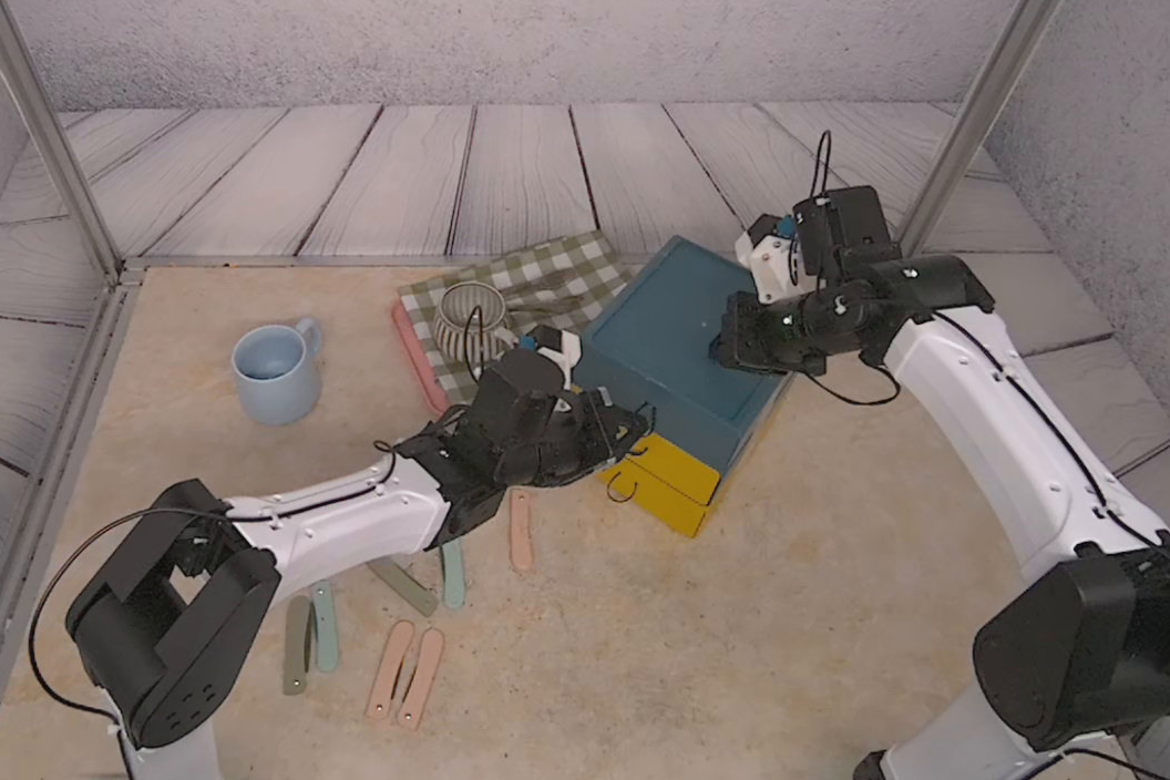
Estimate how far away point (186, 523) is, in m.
0.49
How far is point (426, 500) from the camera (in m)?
0.61
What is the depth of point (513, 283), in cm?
119.8
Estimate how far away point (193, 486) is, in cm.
51.2
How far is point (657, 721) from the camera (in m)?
0.82
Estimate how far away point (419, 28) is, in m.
1.00
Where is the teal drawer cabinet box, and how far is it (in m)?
(665, 326), 0.868 m
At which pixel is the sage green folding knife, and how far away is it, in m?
(300, 612), 0.892 m
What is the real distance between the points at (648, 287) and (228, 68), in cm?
58.0
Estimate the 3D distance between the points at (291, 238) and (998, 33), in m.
0.95
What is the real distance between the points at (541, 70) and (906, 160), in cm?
52.9
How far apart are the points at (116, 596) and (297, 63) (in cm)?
72.6
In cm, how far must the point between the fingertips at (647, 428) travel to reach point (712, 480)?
9.1
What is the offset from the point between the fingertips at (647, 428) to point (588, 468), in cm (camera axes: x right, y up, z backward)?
-6.9, -2.7, 7.2
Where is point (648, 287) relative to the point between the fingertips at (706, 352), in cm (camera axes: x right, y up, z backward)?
-4.3, 6.8, -6.6
